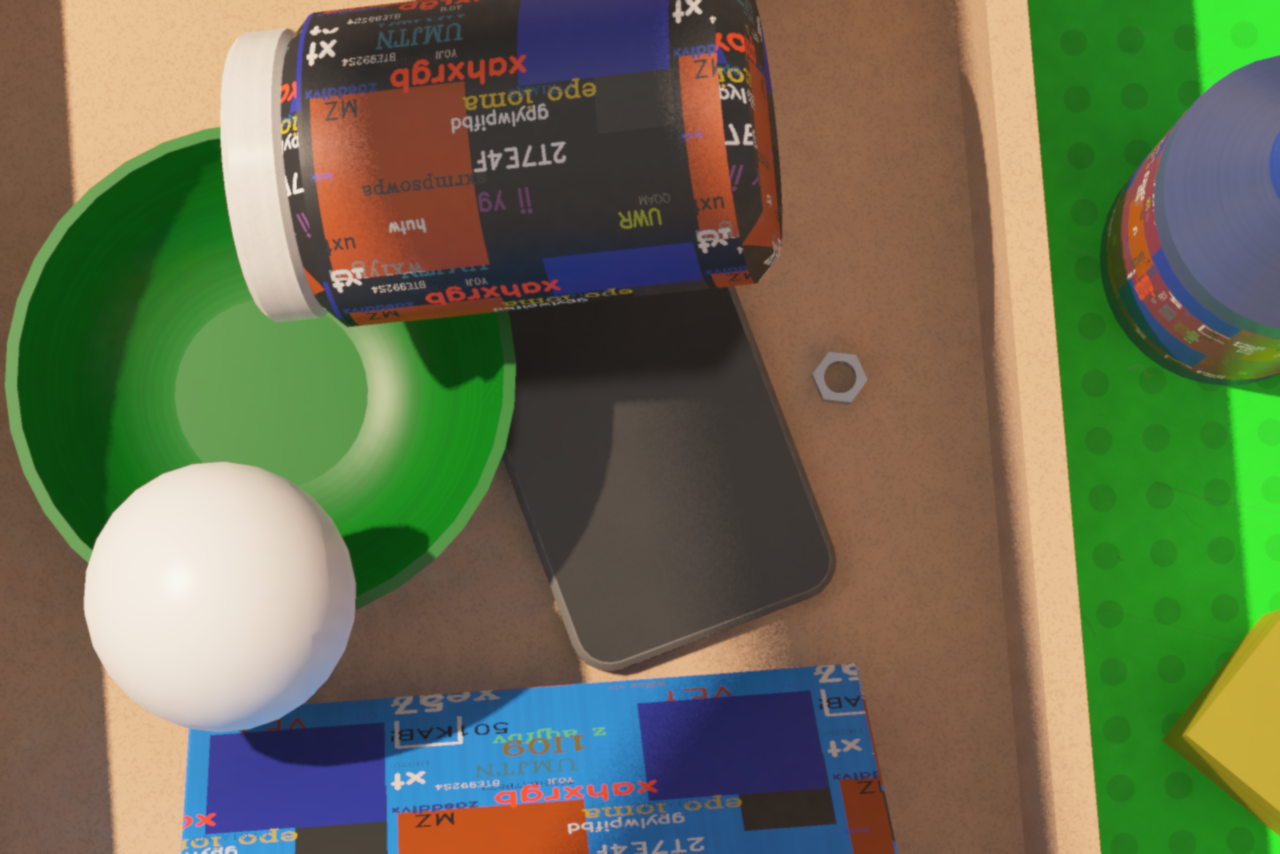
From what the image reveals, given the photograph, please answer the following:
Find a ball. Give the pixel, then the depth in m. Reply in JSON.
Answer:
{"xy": [220, 596], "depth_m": 1.010}

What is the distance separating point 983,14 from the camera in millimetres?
1081

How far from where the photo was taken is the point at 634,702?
43.01 inches

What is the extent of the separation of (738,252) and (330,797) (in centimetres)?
17.5

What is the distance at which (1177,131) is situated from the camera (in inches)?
40.55

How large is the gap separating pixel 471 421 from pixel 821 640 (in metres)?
0.11

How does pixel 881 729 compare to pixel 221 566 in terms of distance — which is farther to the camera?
pixel 881 729

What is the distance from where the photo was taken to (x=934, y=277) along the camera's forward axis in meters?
1.14

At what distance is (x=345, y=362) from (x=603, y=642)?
0.335 feet

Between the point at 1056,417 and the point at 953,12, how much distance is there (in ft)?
0.46

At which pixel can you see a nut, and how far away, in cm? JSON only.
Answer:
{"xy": [846, 361], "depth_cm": 112.9}

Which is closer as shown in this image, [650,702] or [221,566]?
[221,566]

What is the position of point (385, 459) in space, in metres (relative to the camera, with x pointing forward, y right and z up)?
(1.124, -0.068, -0.009)

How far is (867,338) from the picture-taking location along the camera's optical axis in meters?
1.14

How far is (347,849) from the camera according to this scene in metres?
1.04

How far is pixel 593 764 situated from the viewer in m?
1.07

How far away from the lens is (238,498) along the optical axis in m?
1.02

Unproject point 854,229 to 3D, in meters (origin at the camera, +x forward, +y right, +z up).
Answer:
(1.140, 0.058, 0.053)
